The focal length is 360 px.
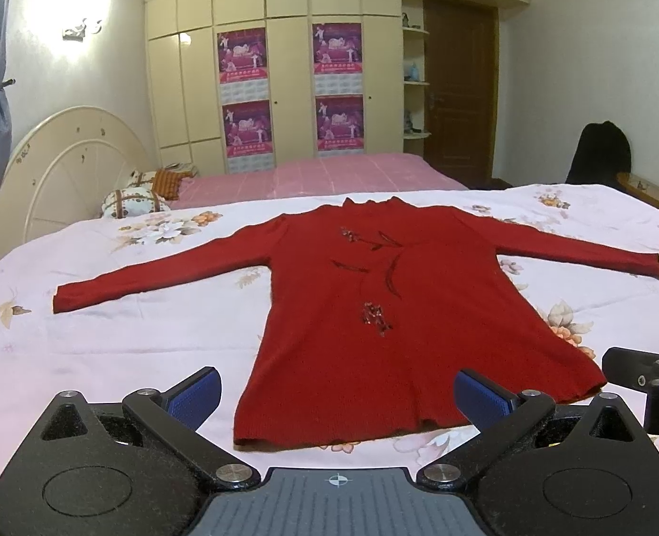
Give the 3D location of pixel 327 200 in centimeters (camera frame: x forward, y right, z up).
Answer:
(83.7, -0.4, 15.8)

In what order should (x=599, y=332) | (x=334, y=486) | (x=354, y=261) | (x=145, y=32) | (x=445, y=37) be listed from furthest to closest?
(x=445, y=37), (x=145, y=32), (x=354, y=261), (x=599, y=332), (x=334, y=486)

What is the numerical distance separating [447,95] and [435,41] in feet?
1.950

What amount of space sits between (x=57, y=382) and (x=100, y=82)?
84.98 inches

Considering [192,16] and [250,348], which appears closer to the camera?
[250,348]

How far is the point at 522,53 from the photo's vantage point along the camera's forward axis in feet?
8.999

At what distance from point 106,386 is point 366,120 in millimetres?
2964

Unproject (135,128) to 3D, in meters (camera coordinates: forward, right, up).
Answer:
(2.227, -1.421, 1.043)

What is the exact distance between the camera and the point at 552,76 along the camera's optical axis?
245.7 cm

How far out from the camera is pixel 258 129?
277.0 cm

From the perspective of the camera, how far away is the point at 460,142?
3.573 m

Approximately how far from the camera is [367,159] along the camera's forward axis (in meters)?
2.312

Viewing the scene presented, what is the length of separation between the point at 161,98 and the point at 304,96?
1180mm

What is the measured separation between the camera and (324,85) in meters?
2.675

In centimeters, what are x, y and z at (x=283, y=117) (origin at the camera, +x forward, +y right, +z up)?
(275.3, -37.6, 123.7)

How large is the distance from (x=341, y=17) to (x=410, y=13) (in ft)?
2.968

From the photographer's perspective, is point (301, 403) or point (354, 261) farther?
point (354, 261)

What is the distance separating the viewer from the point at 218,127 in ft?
8.838

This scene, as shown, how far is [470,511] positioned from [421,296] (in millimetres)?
409

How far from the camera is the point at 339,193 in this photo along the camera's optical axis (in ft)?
5.474

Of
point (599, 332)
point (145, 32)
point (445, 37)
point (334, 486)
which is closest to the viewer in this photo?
point (334, 486)

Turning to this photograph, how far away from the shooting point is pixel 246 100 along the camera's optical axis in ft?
8.637
